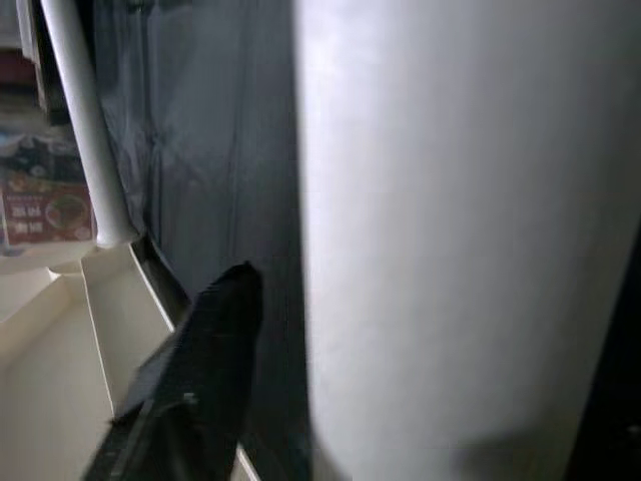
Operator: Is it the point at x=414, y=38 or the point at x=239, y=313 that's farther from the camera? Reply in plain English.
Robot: The farther one is the point at x=239, y=313.
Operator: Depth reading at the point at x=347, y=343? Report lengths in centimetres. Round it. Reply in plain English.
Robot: Roughly 6 cm from the viewpoint.
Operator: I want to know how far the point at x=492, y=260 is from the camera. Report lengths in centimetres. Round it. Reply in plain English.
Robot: 6 cm.
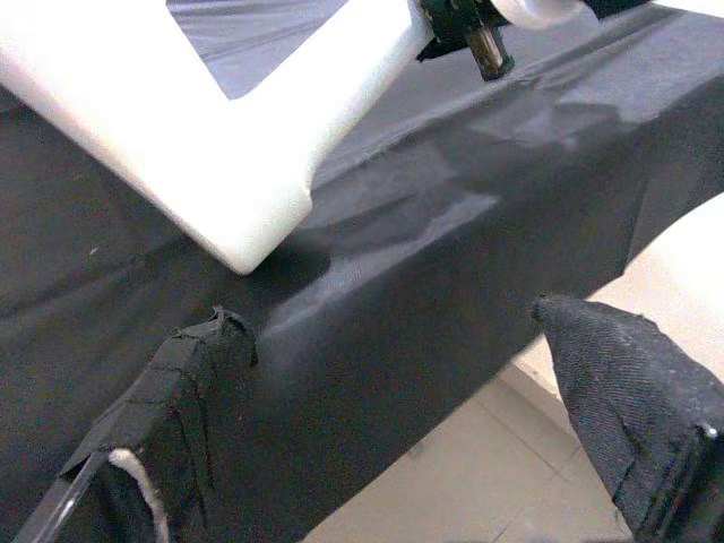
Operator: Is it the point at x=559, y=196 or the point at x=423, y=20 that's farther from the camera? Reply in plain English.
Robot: The farther one is the point at x=559, y=196.
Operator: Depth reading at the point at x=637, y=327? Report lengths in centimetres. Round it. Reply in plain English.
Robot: Roughly 8 cm from the viewpoint.
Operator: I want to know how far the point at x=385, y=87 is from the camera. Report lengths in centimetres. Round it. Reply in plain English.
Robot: 22 cm.
